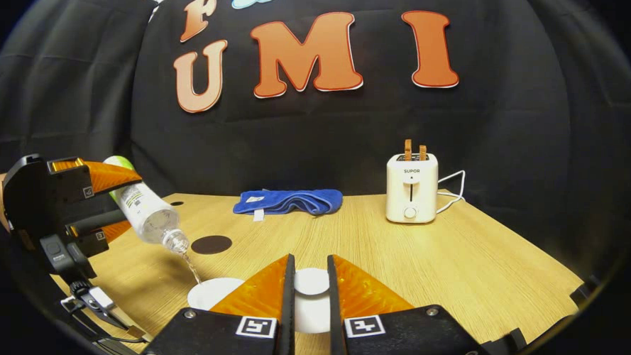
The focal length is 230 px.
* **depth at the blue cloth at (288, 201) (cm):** 62.4
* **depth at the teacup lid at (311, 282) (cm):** 12.1
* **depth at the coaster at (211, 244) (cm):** 42.8
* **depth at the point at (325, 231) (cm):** 48.2
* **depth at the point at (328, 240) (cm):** 43.9
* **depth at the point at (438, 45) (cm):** 46.6
